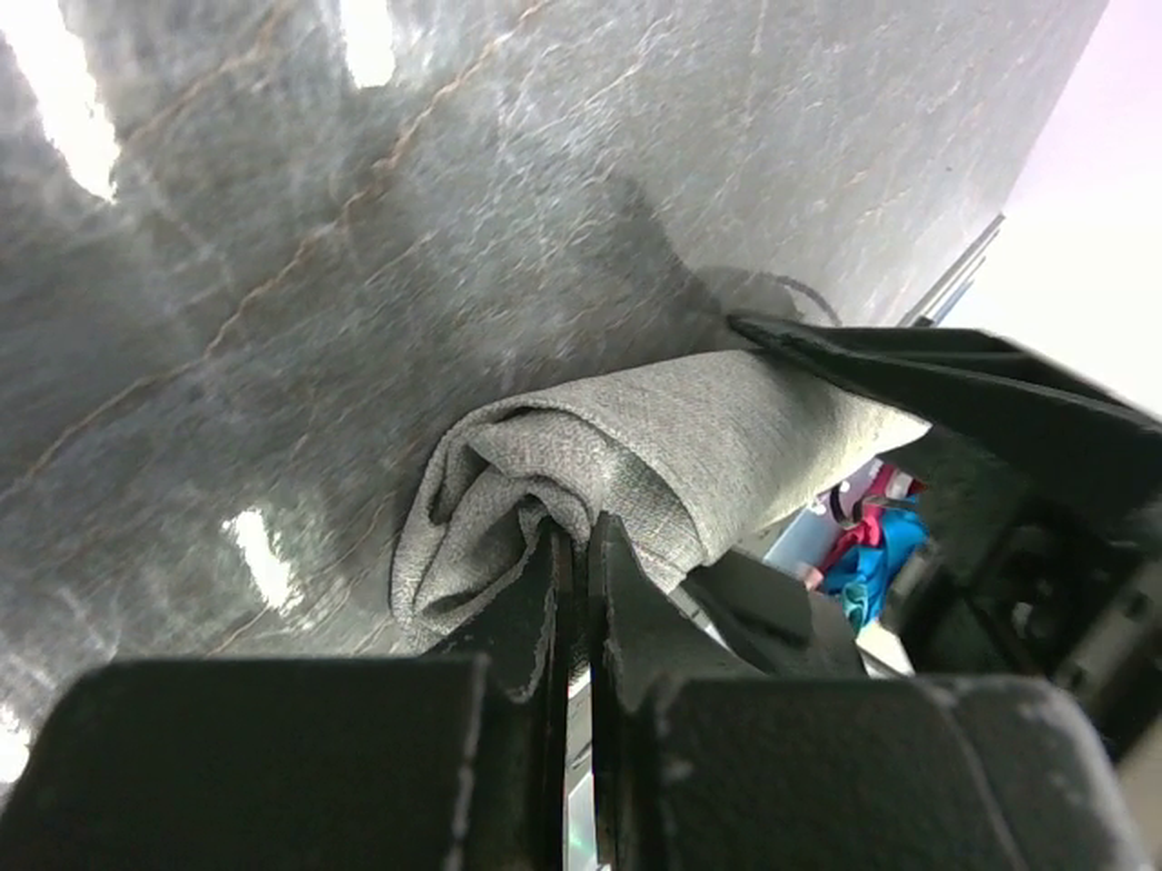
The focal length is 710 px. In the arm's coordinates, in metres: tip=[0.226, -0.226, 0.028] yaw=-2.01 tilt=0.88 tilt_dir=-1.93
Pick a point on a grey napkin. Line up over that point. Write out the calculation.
Grey napkin: pixel (699, 449)
Spot straight below the gripper: (500, 472)
Error right in the picture ≈ 0.032 m
Error up in the picture ≈ 0.002 m
Picture right, in the arm's axes = (cos(yaw), sin(yaw)) = (cos(-2.01), sin(-2.01)) = (-0.425, -0.905)
Picture up, in the arm's axes = (-sin(yaw), cos(yaw)) = (0.905, -0.425)
Move = error right · picture right + error up · picture up = 0.032 · (-0.425, -0.905) + 0.002 · (0.905, -0.425) = (-0.012, -0.030) m
New position = tip + move = (0.226, -0.226) + (-0.012, -0.030) = (0.214, -0.256) m
Distance to move = √((-0.012)² + (-0.030)²) = 0.032 m
Lined up before moving (within 0.02 m)? 0.032 ≥ 0.02, so no
